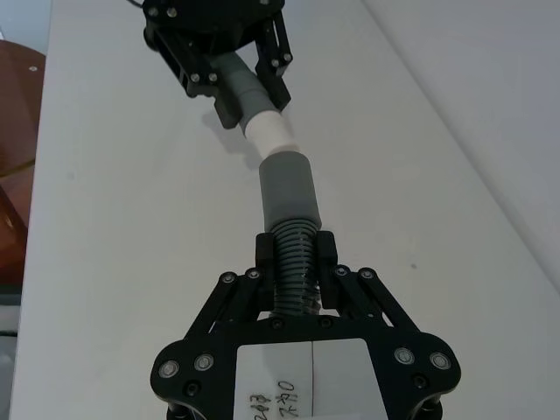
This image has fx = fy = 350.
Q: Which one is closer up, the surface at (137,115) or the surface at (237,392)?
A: the surface at (237,392)
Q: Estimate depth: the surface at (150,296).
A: roughly 263 mm
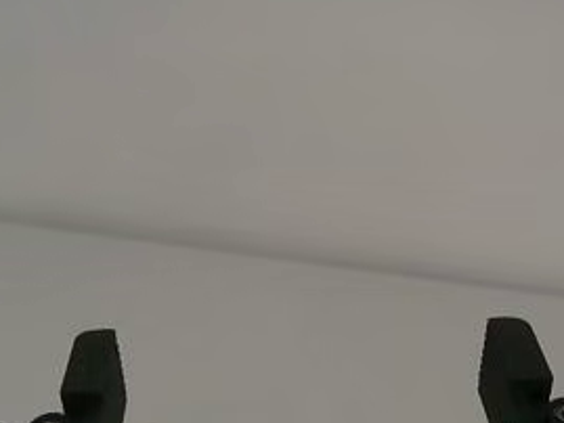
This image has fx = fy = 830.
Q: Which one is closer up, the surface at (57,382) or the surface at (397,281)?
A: the surface at (57,382)
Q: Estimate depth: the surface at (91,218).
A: roughly 506 mm
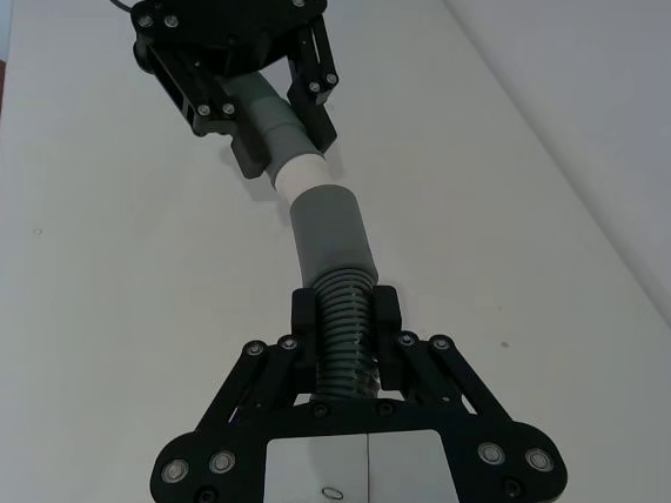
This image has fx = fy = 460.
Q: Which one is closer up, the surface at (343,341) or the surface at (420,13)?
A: the surface at (343,341)
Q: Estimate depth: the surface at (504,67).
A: roughly 488 mm
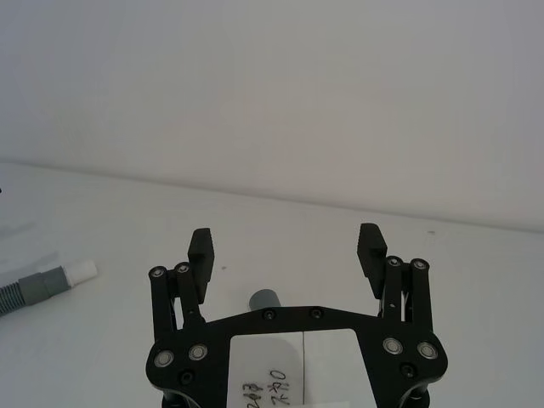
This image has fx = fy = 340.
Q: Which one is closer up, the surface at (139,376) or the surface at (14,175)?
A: the surface at (139,376)
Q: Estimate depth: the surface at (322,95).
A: roughly 405 mm
